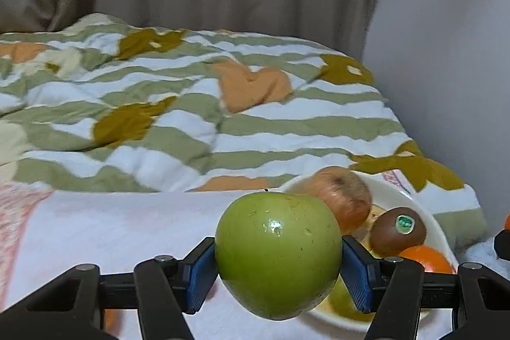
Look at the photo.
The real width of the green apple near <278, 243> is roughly 4.7 cm.
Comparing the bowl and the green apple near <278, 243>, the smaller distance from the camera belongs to the green apple.
